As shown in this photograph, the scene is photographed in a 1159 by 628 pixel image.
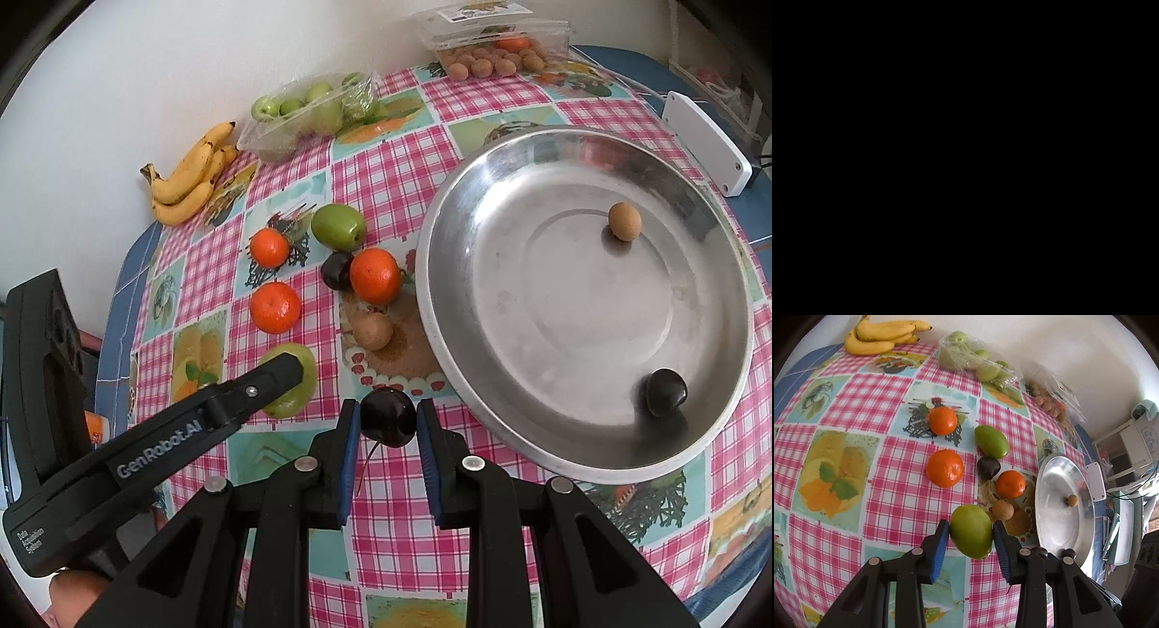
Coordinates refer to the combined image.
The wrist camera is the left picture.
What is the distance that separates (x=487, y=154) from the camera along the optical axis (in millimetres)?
172

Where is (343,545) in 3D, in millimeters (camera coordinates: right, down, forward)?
(-28, 144, 162)

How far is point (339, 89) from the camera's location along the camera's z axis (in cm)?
24.3

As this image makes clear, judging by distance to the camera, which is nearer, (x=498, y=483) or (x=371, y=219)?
(x=498, y=483)

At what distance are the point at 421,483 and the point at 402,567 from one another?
0.207ft

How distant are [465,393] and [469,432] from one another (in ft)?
0.127

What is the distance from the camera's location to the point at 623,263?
0.482 feet

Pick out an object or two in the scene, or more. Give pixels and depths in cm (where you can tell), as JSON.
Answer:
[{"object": "rough tan longan", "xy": [624, 221], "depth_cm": 13.4}, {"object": "shiny steel bowl", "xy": [483, 184], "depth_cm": 18.1}, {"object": "glossy dark plum", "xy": [666, 391]}]

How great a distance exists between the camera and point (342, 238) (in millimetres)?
207

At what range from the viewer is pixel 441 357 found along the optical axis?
0.481ft

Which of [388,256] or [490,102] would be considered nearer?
[388,256]

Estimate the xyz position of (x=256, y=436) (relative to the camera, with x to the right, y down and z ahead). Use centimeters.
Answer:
(-10.5, 8.6, 21.6)

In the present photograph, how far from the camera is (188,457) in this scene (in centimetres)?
7.2

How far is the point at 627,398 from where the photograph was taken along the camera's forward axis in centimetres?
12.7

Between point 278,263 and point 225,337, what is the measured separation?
95 mm

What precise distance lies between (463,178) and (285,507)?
20.0 centimetres

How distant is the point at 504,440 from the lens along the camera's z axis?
0.122 meters

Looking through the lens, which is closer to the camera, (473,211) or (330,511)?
(330,511)
